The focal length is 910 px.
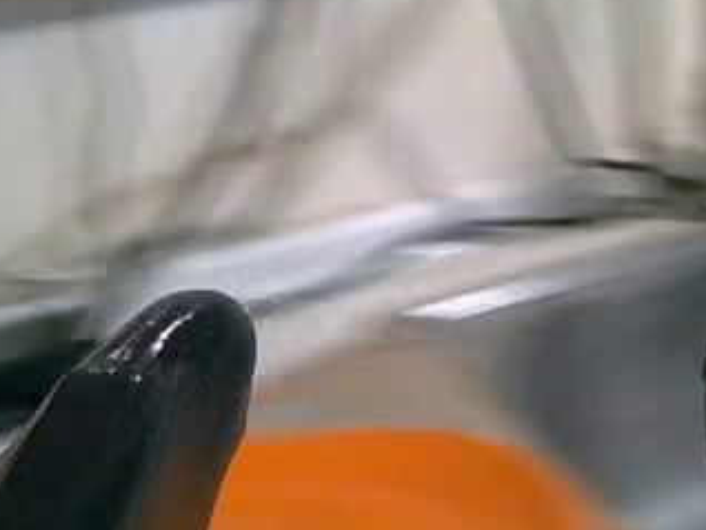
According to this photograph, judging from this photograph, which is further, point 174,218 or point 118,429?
point 174,218

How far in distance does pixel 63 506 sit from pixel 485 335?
40.3 centimetres

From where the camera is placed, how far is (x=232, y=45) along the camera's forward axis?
0.484 meters

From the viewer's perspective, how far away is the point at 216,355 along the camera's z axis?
9.2cm

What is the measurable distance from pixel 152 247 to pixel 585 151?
11.22 inches

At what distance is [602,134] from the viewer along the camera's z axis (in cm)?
59.2

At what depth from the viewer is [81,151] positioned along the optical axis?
1.564 feet

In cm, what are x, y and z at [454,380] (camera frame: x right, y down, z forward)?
(4.6, 5.3, 41.2)

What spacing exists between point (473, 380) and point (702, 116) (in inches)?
11.98

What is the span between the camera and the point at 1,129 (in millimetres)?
461

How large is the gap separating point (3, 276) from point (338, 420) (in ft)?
0.677

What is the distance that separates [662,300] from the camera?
1.674ft

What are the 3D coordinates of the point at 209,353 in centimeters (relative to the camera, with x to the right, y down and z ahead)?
(-1.4, 0.9, 8.9)

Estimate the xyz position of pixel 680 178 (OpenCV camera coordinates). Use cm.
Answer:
(21.1, -5.6, 57.3)

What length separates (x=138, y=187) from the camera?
0.492 metres

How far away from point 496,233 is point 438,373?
0.165 m

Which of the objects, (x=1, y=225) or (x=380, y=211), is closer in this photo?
(x=1, y=225)

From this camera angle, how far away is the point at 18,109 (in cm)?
46.1

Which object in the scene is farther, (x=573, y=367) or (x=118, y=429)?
(x=573, y=367)

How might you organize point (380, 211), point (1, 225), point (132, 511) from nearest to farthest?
point (132, 511), point (1, 225), point (380, 211)

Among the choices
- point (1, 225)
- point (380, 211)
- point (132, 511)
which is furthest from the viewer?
point (380, 211)

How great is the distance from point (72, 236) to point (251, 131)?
0.366ft

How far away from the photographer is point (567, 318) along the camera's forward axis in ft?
1.582
